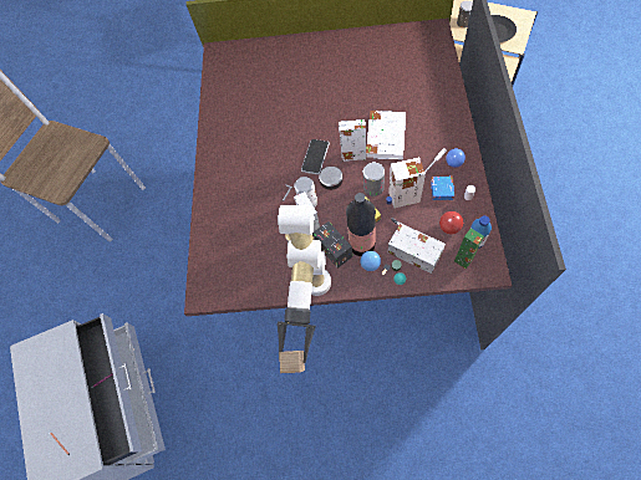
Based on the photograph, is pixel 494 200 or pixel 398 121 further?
pixel 494 200

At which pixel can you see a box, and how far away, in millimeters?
(416, 248), 1466 millimeters

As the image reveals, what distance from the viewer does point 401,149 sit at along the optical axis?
66.53 inches

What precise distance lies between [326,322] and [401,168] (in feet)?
3.876

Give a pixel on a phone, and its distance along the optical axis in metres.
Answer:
(315,157), 1.739 metres

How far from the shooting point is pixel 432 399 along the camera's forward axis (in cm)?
219.8

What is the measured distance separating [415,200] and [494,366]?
44.57 inches

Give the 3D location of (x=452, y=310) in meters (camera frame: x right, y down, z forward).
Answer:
(0.696, 0.371, 2.384)

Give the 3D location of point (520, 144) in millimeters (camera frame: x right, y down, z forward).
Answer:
(682, -324, 1545)

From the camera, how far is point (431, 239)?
147.4 cm

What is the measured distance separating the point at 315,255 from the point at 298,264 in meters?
0.048

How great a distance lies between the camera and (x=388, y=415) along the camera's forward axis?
7.177 ft

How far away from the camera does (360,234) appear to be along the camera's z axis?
1401 millimetres

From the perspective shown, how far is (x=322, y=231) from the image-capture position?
1.512m

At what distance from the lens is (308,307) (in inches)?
43.49

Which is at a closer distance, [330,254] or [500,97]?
[330,254]

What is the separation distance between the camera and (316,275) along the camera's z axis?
4.580ft

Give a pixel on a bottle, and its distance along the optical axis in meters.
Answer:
(361, 224), 1.342 meters

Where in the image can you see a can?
(331, 178)

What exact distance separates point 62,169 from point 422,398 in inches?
85.52

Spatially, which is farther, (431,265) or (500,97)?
(500,97)
